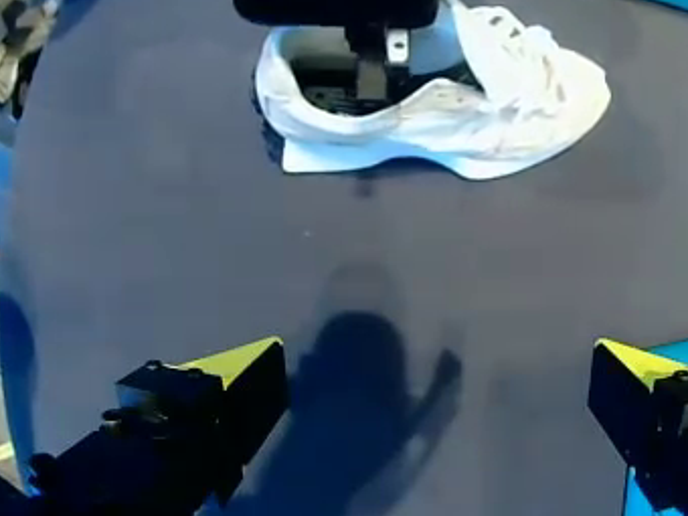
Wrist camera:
Prompt: Is the camera more than 200 millimetres away from the surface at (409,395)?
Response: yes

Prompt: Can you tell if the surface at (193,294) is closer to the camera than the surface at (231,369)?
Response: no

Prompt: Roughly how far is the surface at (231,369) from the surface at (193,294) in the actual scene? Roughly is fine. Answer in a sentence.
Response: Measured in 3D, the distance from the surface at (231,369) to the surface at (193,294) is 262 millimetres.

Prompt: Distance from camera: which is greater, the surface at (191,389) or the surface at (432,88)? Answer in a sentence.
Response: Of the surface at (191,389) and the surface at (432,88), the one farther from the camera is the surface at (432,88).

Prompt: Find the depth of the surface at (466,355). Roughly is fine. Answer in a sentence.
Response: Seen from the camera, the surface at (466,355) lies at a depth of 327 millimetres.

Prompt: How far into the scene is the surface at (430,458), counting from the camera? Roughly is fine. Answer in a sentence.
Response: The surface at (430,458) appears at a camera distance of 321 millimetres.

